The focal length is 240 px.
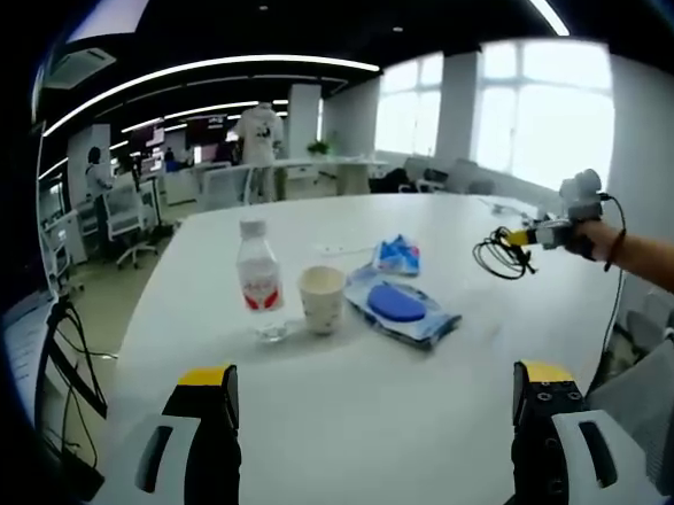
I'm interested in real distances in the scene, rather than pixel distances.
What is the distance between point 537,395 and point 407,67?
4494 mm

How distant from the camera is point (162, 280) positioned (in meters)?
0.470

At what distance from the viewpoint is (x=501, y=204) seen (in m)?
1.309

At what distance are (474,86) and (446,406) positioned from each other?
3.184m

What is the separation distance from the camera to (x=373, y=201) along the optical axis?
1.096 meters

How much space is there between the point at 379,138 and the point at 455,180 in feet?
8.535

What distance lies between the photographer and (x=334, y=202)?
105.6 centimetres

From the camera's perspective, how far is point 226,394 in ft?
0.272

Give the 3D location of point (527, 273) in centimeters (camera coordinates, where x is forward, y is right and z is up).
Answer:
(50.4, 50.5, -5.2)

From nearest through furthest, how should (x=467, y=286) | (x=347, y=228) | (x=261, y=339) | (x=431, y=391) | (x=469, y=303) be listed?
(x=431, y=391) → (x=261, y=339) → (x=469, y=303) → (x=467, y=286) → (x=347, y=228)

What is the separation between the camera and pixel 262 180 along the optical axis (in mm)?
2661

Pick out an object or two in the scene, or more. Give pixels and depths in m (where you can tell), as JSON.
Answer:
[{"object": "small blue packet", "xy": [397, 254]}, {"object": "cable", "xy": [498, 256]}, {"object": "water bottle", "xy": [257, 279]}, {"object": "paper cup", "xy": [322, 298], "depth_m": 0.312}, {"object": "standing person", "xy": [260, 136], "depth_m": 2.308}]

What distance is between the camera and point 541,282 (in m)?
0.462

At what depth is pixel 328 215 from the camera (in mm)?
885

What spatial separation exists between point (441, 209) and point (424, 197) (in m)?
0.211

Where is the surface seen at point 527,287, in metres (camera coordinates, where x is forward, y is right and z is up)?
(0.445, 0.449, -0.080)

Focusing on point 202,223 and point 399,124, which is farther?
point 399,124

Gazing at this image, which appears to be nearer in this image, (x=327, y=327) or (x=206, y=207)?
(x=327, y=327)
